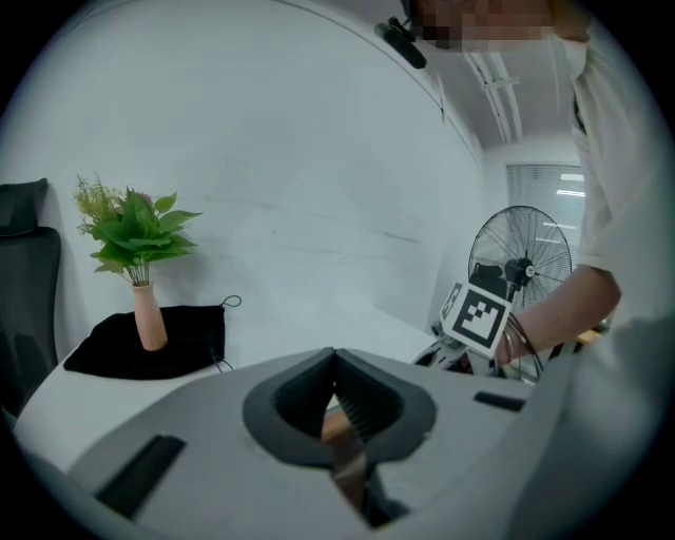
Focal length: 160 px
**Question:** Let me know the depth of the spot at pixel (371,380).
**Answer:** I'd estimate 6.7cm.

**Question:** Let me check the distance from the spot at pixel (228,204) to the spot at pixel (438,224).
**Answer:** I get 102.3cm.

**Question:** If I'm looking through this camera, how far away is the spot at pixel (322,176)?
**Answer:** About 44.0cm from the camera.

